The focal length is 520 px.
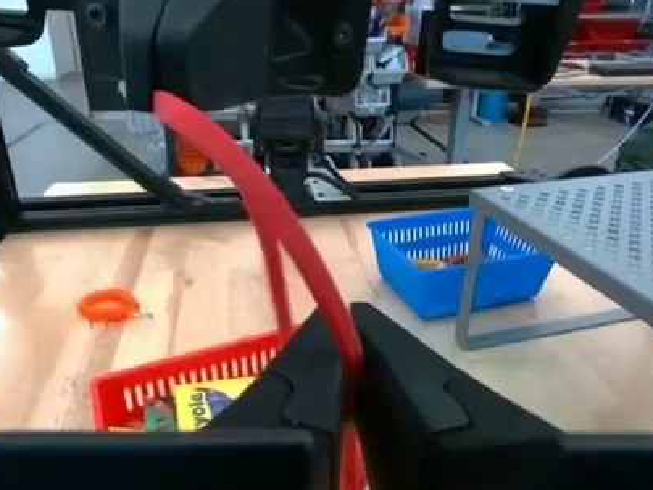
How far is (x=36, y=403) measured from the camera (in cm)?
36.9

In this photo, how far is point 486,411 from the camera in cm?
6.3

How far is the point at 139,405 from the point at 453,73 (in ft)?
0.904

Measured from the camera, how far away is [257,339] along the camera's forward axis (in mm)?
355

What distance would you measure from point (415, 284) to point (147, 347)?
236 millimetres

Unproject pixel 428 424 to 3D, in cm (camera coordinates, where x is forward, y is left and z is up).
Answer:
(6.1, -1.2, -2.1)

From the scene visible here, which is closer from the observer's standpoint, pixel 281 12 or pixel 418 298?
pixel 281 12

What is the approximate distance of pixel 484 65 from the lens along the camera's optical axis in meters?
0.160

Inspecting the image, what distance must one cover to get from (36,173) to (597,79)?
9.556 ft

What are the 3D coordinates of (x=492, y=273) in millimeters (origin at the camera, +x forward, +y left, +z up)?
(467, -144, -24)

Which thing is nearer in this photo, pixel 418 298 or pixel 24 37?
pixel 24 37

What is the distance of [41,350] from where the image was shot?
1.384ft

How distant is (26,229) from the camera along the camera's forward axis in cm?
62.6

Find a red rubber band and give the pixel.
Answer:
[255, 199]

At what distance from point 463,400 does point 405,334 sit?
22 mm

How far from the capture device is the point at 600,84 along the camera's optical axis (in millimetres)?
2250

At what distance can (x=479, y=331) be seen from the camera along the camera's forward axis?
46.4cm

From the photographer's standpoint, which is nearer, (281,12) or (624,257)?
(281,12)
